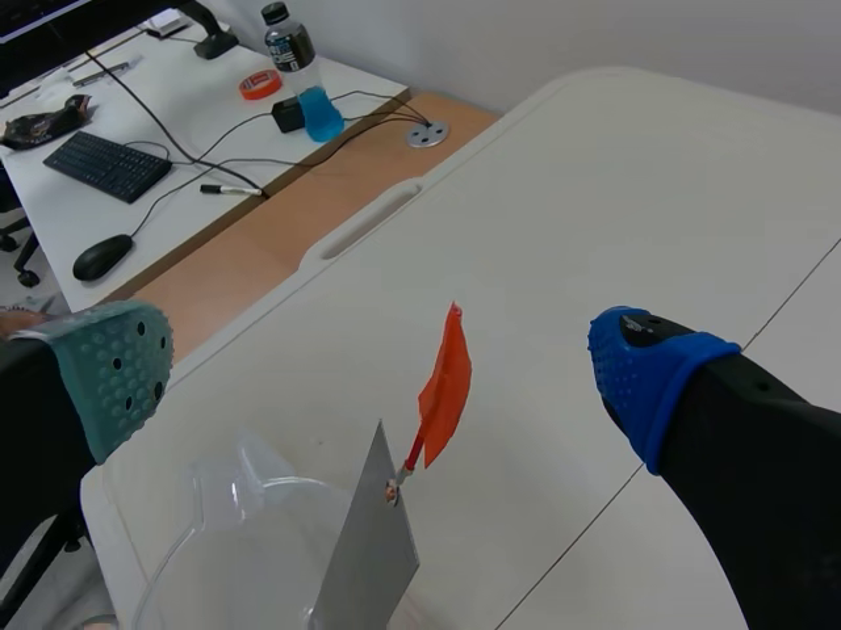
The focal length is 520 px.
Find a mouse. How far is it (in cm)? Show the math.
Position in the image: (100, 256)
Edges: (76, 278), (125, 235)
Apparent span = √((125 − 76)² + (278 − 235)²) = 65 px
Actual span ≈ 10.2 cm
Depth = focal length × actual span / apparent span = 520 × 10.2 / 65 = 81.6 cm
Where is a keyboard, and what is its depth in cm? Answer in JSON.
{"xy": [121, 171], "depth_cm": 100.4}
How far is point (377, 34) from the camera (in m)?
0.940
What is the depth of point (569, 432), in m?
0.273
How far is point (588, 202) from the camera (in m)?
0.371
